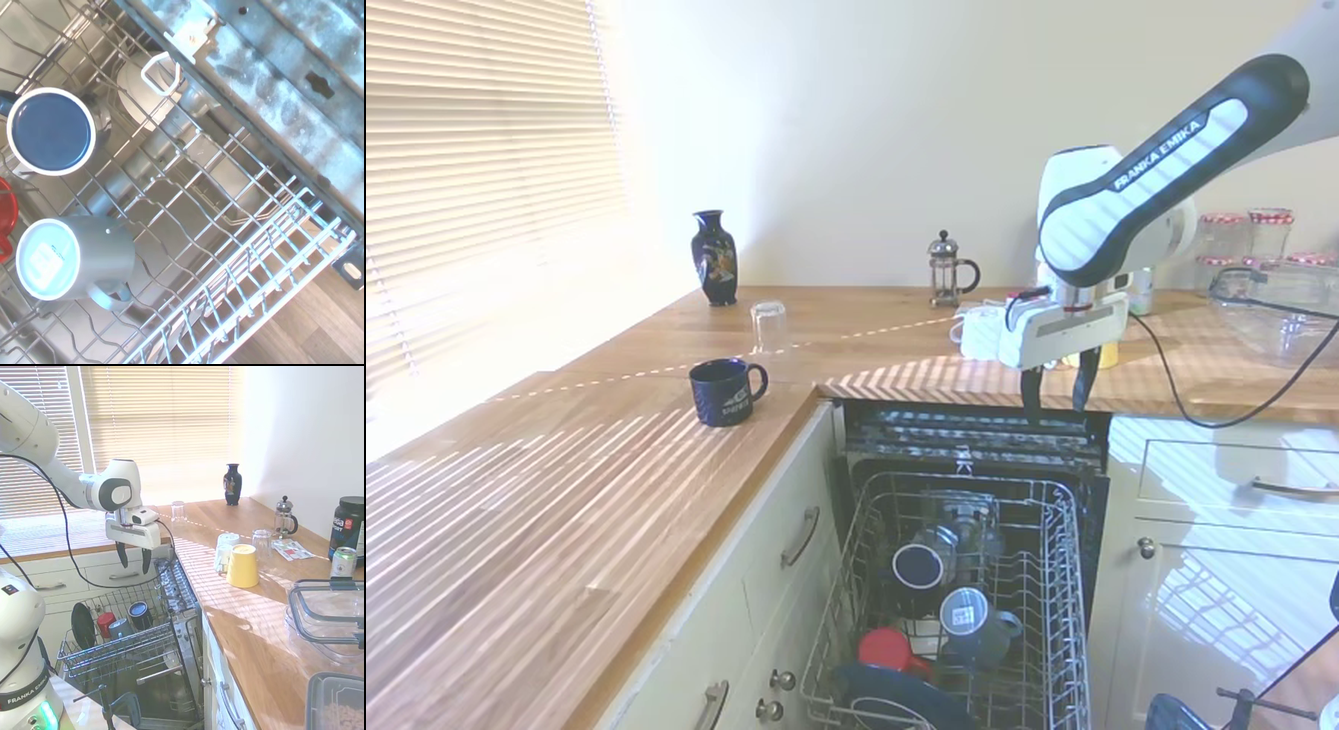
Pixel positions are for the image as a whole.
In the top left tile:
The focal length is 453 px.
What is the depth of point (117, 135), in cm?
54.6
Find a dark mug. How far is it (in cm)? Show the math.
Pixel: (50, 133)
Edges: (7, 131), (110, 131)
Size in the image = 110 - 7 = 103 px
Physical size ~ 10.1 cm
Depth = focal length * physical size / size in the image = 453 * 10.1 / 103 = 44.4 cm
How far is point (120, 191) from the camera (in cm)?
53.4
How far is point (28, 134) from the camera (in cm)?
44.3
